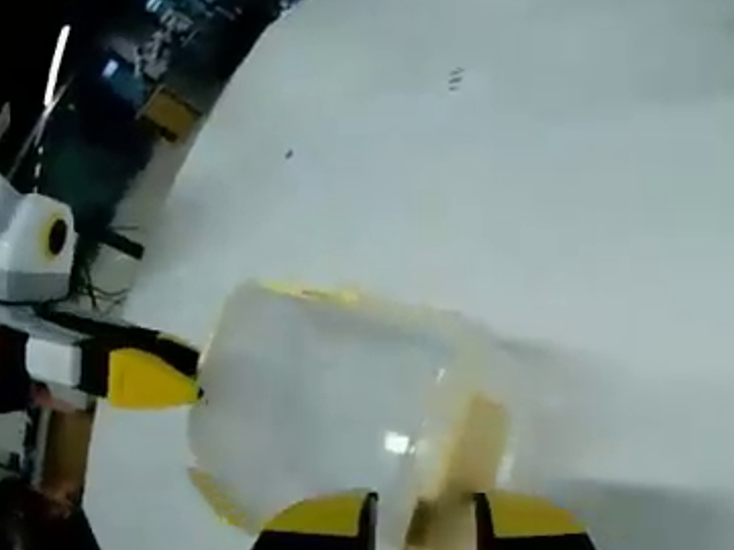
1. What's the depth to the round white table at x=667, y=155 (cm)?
Approximately 17.5 centimeters.
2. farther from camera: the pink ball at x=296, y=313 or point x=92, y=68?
Pink ball not found.
